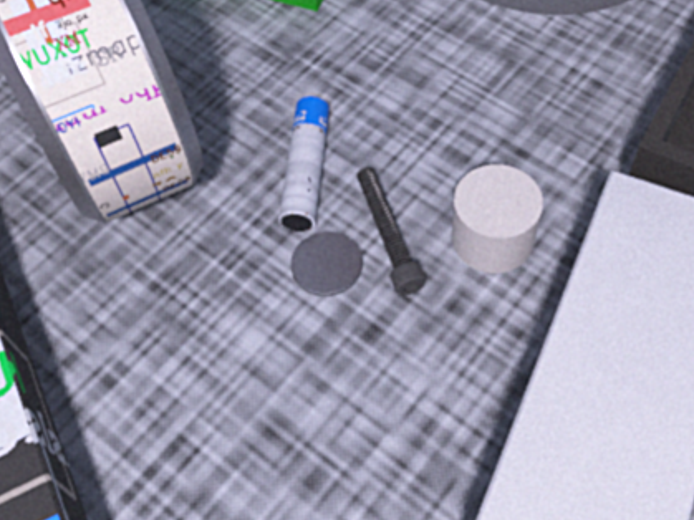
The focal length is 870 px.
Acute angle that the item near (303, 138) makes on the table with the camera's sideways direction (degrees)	85
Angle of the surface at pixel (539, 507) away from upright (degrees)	90
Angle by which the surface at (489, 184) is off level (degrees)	0
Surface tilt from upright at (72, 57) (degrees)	44
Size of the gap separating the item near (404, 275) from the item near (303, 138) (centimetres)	1.1
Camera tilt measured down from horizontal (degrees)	59
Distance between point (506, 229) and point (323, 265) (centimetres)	5.3
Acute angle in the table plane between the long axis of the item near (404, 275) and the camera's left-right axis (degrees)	73
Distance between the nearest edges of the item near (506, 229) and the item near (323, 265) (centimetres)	2.7
